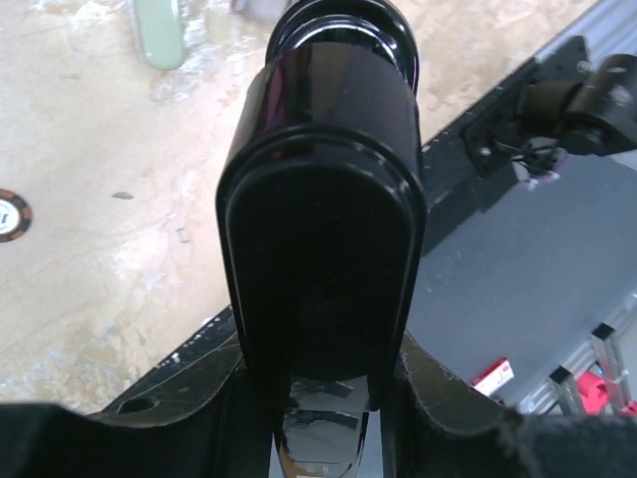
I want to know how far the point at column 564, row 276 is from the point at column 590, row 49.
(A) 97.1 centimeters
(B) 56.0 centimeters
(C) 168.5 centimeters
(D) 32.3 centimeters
D
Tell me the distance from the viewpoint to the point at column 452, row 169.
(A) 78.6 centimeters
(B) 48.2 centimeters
B
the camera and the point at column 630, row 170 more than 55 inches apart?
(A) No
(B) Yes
A
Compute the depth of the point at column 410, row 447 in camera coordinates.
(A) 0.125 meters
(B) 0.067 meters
B
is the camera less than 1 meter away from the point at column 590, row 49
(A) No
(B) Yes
B
